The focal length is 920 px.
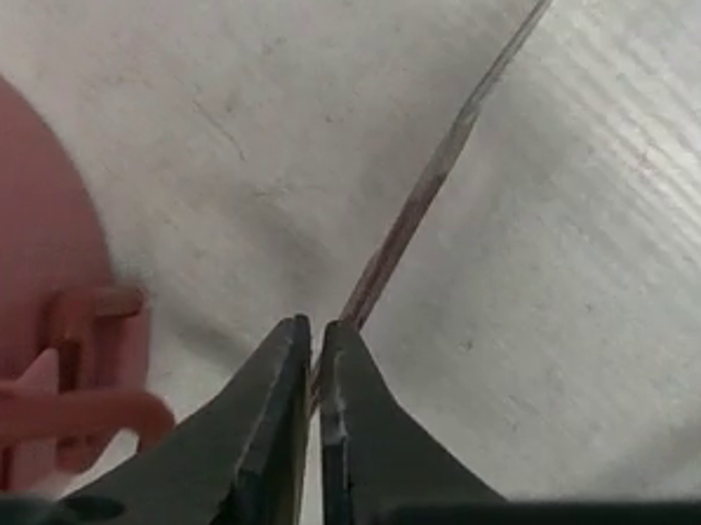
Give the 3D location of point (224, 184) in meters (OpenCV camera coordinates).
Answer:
(-0.029, -0.018, 0.211)

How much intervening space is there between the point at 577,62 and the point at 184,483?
0.142 metres

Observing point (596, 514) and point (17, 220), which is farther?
point (17, 220)

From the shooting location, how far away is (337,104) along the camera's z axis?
0.669 feet

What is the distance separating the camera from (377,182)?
0.206m

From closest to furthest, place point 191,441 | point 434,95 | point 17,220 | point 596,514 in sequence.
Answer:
point 596,514 < point 191,441 < point 17,220 < point 434,95

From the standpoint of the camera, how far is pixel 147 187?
0.700 feet

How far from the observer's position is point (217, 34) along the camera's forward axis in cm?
20.5

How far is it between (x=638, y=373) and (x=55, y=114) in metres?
0.145

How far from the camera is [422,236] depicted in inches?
8.12

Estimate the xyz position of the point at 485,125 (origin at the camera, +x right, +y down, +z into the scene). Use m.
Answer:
(0.029, -0.030, 0.200)

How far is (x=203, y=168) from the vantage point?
0.691 feet

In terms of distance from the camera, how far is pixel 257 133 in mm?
207

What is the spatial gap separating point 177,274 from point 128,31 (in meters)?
0.056

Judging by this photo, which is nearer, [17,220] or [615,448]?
[17,220]

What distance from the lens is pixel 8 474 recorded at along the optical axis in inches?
6.34

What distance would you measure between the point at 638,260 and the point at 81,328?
0.386 feet

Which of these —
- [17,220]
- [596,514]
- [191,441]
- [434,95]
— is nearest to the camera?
[596,514]

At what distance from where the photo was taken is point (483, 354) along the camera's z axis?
20.9cm

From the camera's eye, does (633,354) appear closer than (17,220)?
No

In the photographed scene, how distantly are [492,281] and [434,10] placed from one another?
2.39 inches

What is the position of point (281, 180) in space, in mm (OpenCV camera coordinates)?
(-16, -19, 209)

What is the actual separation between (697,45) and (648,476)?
0.096 m
